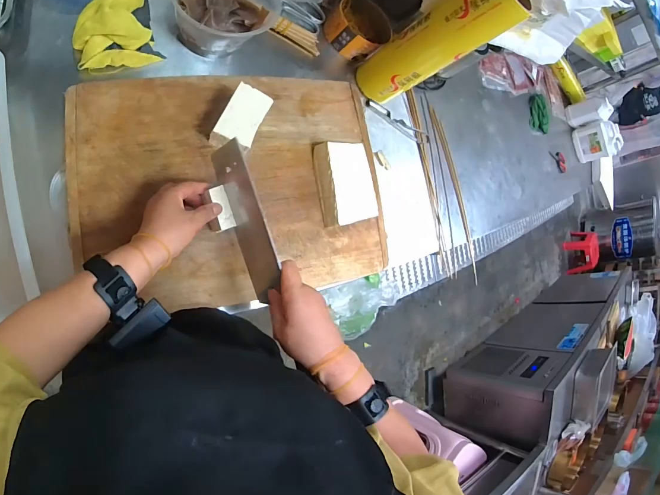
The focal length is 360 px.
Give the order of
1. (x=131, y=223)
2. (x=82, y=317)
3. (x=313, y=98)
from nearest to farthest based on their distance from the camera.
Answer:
(x=82, y=317) → (x=131, y=223) → (x=313, y=98)

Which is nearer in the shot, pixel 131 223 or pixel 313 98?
pixel 131 223

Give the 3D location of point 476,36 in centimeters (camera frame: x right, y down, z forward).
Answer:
(23.8, -29.5, 44.4)

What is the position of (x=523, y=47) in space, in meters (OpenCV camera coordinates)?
(0.409, -0.361, 0.562)

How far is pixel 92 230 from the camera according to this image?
39.1 cm

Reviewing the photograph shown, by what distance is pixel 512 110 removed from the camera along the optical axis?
40.30 inches

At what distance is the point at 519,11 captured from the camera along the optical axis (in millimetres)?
363

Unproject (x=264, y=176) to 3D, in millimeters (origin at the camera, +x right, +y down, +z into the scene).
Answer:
(-93, -103, 513)

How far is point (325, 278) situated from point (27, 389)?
43.6 cm

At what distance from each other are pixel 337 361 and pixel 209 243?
238 mm

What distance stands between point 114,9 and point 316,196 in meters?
0.44

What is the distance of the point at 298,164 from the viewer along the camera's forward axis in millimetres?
540

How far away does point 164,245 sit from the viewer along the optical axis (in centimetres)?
34.2

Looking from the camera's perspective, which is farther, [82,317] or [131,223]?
[131,223]

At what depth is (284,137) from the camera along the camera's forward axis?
532mm

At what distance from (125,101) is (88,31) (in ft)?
0.45

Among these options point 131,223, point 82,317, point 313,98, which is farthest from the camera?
point 313,98

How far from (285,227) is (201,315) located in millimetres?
179

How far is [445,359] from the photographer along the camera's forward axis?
1.95 metres

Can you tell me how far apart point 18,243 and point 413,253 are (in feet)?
5.70

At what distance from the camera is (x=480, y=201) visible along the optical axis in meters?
0.85

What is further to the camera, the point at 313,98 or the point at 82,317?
the point at 313,98

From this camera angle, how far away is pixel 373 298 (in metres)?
1.15
